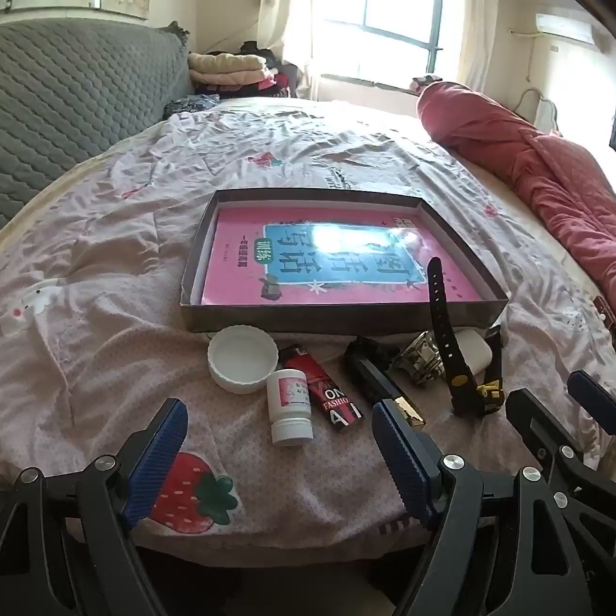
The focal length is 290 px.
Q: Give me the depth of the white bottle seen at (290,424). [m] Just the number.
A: 0.167
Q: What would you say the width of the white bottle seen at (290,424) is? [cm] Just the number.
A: 2.5
